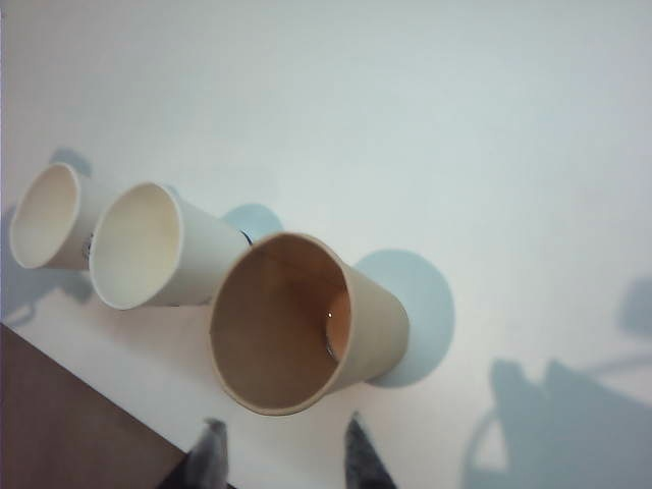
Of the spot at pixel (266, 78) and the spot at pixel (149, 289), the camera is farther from the spot at pixel (266, 78).
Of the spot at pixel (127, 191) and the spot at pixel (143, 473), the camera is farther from the spot at pixel (143, 473).
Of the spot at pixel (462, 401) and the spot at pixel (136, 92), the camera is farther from the spot at pixel (136, 92).
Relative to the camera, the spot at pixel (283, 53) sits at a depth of 36.0 cm.
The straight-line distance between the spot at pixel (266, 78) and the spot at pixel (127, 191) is 14.9 cm.
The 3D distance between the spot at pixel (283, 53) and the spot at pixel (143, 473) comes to 131.9 cm.
